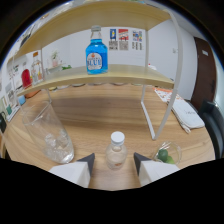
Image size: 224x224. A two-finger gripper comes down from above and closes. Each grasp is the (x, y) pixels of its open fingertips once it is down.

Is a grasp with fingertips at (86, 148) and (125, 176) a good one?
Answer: No

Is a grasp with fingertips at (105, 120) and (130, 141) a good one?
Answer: No

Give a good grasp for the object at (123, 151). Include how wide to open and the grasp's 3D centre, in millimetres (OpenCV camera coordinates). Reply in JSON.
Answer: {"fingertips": [[96, 147], [136, 150]], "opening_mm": 63, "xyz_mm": [6, 57, 125]}

